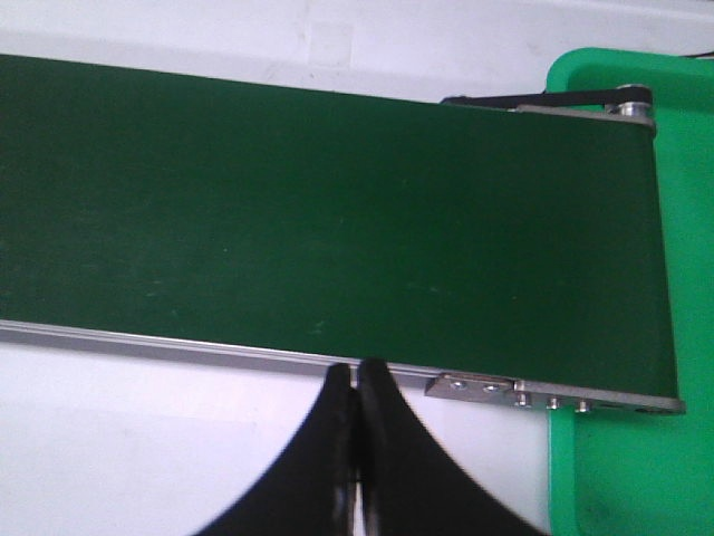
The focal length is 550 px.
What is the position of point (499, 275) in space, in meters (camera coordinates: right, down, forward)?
(0.073, 0.010, 0.275)

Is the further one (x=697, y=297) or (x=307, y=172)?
(x=697, y=297)

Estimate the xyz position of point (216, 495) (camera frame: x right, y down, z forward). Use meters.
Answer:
(-0.074, 0.130, 0.301)

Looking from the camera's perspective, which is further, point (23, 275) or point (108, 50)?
point (108, 50)

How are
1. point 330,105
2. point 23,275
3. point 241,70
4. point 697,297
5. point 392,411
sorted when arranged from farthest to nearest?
point 241,70
point 697,297
point 330,105
point 23,275
point 392,411

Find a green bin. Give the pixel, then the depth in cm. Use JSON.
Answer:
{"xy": [625, 470], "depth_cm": 30.9}

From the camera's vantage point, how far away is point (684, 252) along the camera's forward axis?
0.355 metres

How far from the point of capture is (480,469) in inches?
12.28

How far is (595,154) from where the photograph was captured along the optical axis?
30.0 cm

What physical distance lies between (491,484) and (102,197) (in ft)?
0.853

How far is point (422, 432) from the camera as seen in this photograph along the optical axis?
8.4cm

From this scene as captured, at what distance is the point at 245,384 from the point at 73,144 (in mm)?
162

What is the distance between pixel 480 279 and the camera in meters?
0.274

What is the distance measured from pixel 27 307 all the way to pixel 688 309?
0.370 meters

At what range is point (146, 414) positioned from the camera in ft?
1.031

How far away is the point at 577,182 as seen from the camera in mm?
294

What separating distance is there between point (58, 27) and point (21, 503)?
320 mm

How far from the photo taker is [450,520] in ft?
0.204
